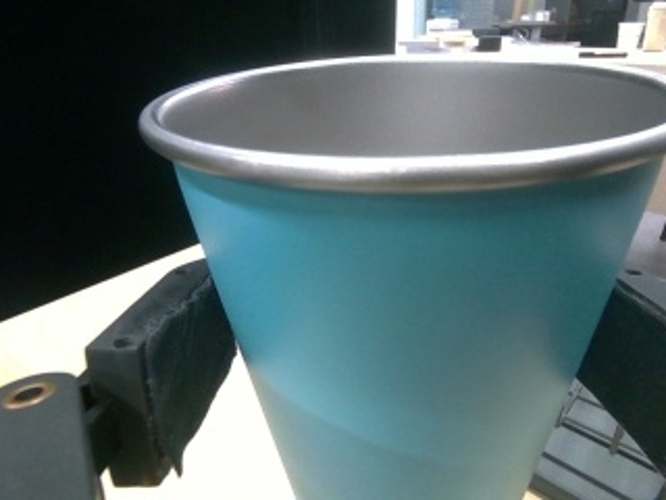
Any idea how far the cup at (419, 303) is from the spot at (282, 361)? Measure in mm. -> It comes to 25 millimeters.
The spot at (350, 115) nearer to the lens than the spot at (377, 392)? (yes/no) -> No
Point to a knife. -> I can't tell, because I don't see any knife.
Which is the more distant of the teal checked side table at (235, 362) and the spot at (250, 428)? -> I don't see a teal checked side table.
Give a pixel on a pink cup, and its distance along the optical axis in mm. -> The camera can't see the pink cup from here.
